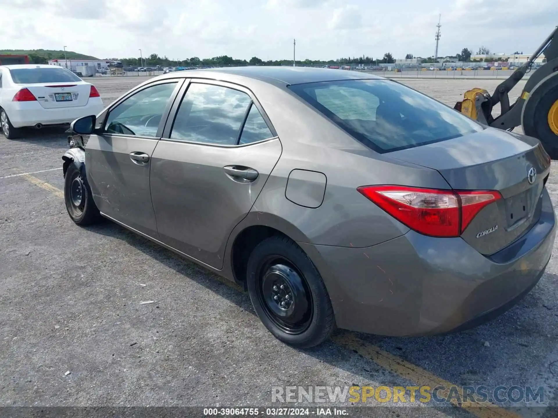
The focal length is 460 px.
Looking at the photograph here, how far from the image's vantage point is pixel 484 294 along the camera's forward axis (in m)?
2.27

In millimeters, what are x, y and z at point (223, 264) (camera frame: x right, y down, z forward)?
(-379, 379, 3166)

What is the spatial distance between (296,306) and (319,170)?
2.71ft

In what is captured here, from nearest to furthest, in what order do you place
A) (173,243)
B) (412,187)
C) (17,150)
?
(412,187) < (173,243) < (17,150)

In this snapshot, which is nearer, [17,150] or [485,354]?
[485,354]

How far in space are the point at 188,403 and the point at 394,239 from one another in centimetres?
138

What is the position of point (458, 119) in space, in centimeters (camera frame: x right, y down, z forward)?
(122, -61, 317)

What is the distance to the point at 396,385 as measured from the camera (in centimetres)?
256

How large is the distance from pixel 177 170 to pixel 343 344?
1.64 metres

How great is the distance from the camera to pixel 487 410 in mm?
2373

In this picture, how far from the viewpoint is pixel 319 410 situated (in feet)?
7.88

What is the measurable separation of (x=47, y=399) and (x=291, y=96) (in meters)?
2.19

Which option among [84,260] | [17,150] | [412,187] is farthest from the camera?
[17,150]

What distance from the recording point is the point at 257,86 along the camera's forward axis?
3.02 metres

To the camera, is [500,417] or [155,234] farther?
[155,234]

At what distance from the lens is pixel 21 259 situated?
432 cm

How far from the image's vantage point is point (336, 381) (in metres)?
2.60

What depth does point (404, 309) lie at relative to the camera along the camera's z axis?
2297 mm

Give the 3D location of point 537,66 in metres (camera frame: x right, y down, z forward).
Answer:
(4.76, -2.62, 8.55)

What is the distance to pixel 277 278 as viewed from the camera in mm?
2805

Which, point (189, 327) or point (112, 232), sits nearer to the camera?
point (189, 327)

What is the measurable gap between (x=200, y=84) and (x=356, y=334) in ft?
6.85

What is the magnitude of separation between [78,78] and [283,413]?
428 inches
